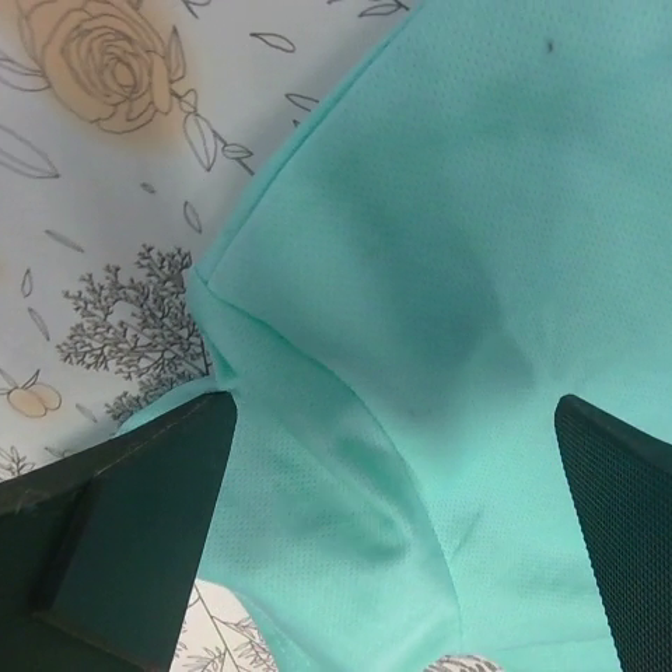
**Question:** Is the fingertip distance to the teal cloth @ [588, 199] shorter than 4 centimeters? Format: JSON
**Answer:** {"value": false}

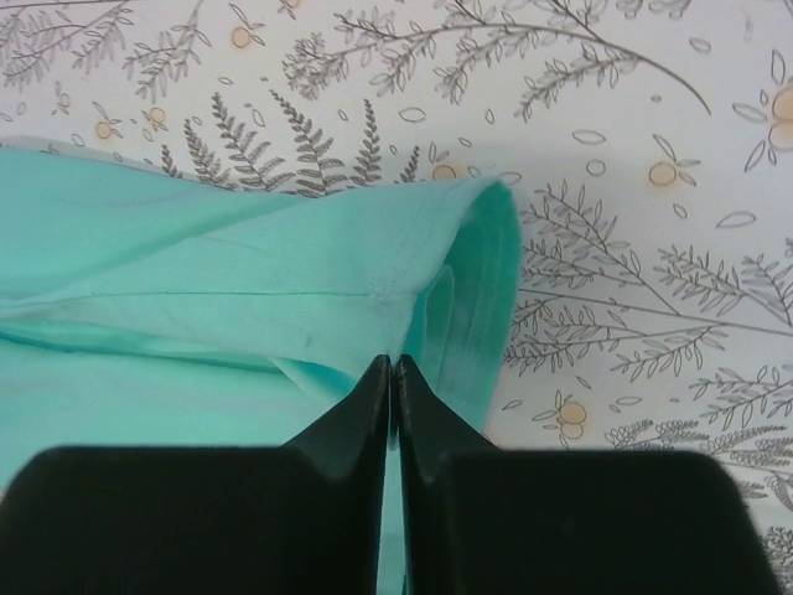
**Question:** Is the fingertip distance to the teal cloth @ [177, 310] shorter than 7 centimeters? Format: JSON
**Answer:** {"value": false}

